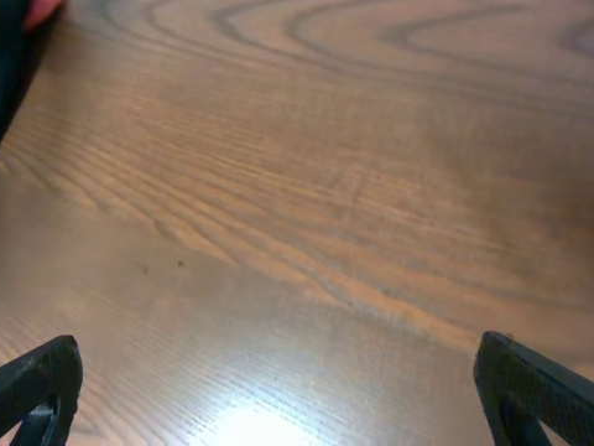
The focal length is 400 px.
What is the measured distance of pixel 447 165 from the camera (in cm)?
31.9

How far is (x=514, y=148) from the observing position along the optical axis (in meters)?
0.31

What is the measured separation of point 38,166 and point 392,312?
43.2 centimetres

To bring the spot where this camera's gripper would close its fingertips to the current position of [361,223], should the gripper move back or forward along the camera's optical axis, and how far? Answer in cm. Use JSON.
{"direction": "forward", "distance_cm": 23.2}

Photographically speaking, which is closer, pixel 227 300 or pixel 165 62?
pixel 227 300

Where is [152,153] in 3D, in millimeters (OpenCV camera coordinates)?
(-151, -73, 412)

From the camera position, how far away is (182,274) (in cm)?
36.2

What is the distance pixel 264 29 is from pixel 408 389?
360mm

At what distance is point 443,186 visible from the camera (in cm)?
31.6

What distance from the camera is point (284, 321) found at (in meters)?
0.32

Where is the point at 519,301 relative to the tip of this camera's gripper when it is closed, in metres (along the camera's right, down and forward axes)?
(0.156, 0.019, 0.185)

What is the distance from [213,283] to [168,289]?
1.80 inches

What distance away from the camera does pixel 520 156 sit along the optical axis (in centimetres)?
30.5

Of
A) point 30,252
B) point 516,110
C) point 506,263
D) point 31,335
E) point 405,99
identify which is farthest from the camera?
point 30,252

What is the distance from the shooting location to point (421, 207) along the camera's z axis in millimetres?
316

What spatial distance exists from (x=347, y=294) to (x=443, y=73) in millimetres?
200

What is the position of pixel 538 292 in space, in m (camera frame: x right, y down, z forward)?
(0.162, 0.047, 0.278)

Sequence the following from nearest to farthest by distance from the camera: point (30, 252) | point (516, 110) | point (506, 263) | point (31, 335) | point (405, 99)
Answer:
point (506, 263)
point (516, 110)
point (405, 99)
point (31, 335)
point (30, 252)

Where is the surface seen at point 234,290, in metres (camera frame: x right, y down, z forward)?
(-0.054, 0.058, 0.342)

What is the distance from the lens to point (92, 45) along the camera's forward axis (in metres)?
0.49

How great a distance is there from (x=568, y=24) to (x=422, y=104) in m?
0.12

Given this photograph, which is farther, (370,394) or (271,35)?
(271,35)

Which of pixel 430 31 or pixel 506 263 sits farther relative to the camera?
pixel 430 31

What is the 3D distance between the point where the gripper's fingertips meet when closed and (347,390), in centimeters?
22.2

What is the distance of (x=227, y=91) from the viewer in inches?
15.95

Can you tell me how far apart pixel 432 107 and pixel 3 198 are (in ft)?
1.60

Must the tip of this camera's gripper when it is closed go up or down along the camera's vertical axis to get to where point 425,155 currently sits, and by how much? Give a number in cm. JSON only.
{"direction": "up", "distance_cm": 8.8}
